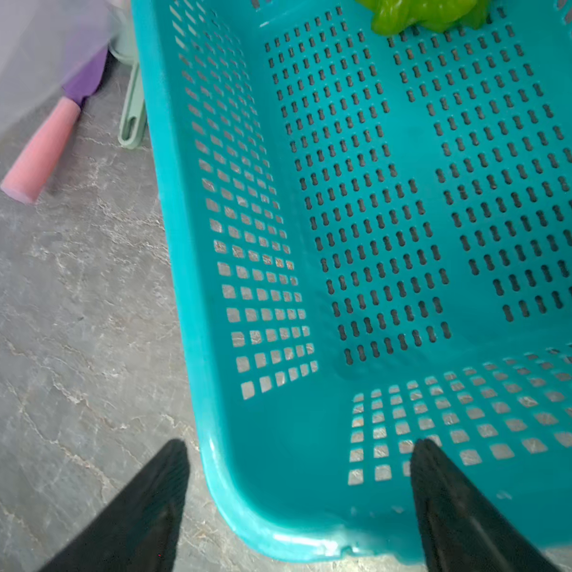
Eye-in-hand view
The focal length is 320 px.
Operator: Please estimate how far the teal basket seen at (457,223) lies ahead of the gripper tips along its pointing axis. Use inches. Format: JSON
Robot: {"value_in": 5.5}
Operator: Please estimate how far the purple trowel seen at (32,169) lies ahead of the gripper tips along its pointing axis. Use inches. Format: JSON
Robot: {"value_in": 9.2}
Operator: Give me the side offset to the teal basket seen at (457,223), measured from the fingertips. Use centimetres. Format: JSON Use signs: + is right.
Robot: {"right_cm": 10.3}
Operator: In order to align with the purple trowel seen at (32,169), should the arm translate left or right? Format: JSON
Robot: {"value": "left"}
